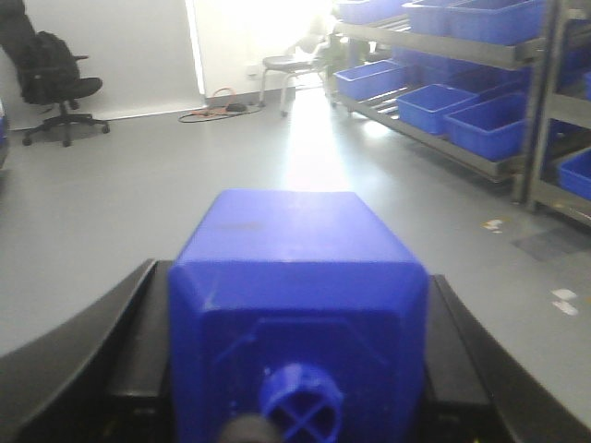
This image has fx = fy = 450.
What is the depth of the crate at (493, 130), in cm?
213.6
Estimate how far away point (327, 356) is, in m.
0.074
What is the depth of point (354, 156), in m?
2.964
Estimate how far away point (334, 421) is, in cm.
7.4
